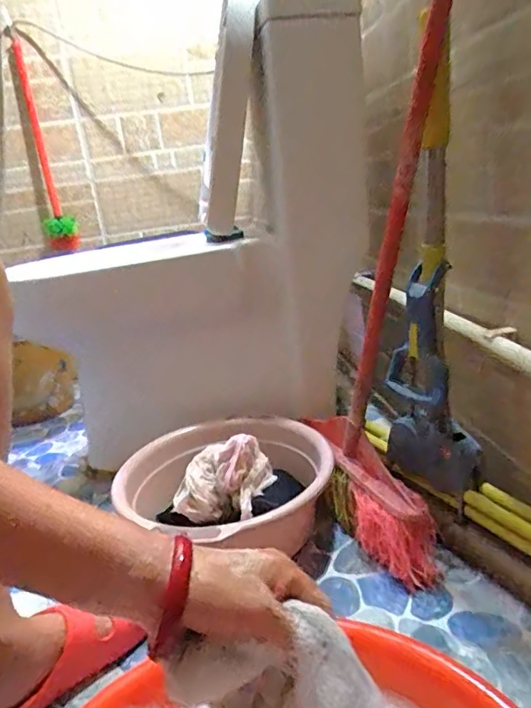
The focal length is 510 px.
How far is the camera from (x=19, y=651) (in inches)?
18.82

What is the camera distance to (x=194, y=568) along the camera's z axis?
310 mm

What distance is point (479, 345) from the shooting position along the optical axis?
61.0cm

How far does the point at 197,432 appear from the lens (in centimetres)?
82.6

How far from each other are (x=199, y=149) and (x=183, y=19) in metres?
0.292

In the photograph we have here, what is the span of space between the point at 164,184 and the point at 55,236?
0.318 meters

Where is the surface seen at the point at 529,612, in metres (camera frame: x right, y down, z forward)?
(0.293, 0.287, 0.561)

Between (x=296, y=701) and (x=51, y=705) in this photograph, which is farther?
(x=51, y=705)

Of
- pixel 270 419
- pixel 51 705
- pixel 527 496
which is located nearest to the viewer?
pixel 51 705

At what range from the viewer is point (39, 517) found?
0.313 meters

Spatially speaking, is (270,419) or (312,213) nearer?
(270,419)

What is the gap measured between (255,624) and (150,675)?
151 mm

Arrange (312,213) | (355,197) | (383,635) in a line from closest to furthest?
1. (383,635)
2. (355,197)
3. (312,213)

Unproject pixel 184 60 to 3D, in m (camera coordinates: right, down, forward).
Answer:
(-0.198, -0.721, 1.239)

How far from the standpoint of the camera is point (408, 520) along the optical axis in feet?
1.956

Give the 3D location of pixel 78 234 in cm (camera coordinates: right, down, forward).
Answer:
(-49.5, -31.6, 133.9)

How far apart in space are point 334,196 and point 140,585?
2.685 ft

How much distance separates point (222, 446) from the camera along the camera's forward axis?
2.388 feet

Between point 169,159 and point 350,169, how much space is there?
0.620 metres

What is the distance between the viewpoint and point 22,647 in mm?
480

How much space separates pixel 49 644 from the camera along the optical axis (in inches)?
19.61

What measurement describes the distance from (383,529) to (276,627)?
0.341 m
